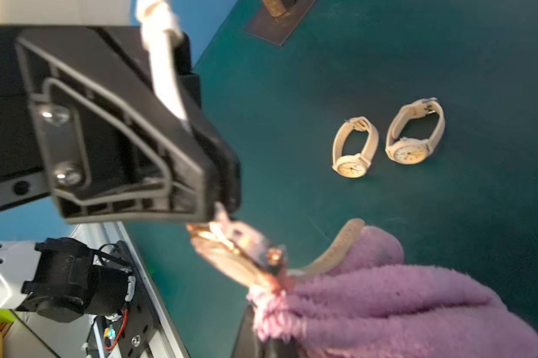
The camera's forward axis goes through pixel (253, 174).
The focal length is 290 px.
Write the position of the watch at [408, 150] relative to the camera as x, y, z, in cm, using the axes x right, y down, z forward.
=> [15.0, -0.9, 28.8]
